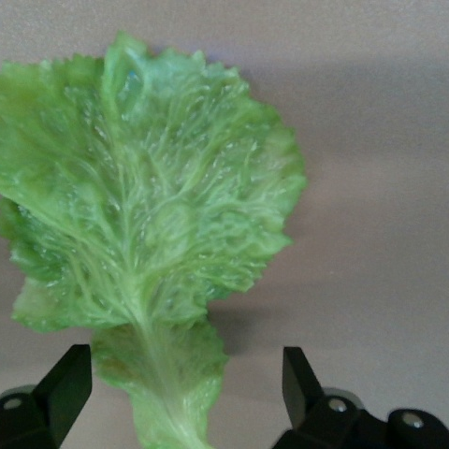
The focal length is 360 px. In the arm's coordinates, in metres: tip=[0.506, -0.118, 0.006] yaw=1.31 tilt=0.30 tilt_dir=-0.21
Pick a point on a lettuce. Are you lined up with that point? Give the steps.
Lettuce: pixel (150, 182)
Where the gripper would land: (190, 357)
Offset right in the image ≈ -0.010 m
Offset up in the image ≈ 0.084 m
Image right, in the arm's axes = (cos(yaw), sin(yaw)) = (cos(1.31), sin(1.31)) = (0.258, 0.966)
Image up, in the arm's axes = (-sin(yaw), cos(yaw)) = (-0.966, 0.258)
Move = offset right · image right + offset up · image up = -0.010 · (0.258, 0.966) + 0.084 · (-0.966, 0.258) = (-0.084, 0.012) m
New position = tip + move = (0.506, -0.118) + (-0.084, 0.012) = (0.422, -0.106) m
Distance to move = √((-0.084)² + 0.012²) = 0.085 m
Lined up (within 0.02 m)? 0.085 ≥ 0.02, so no
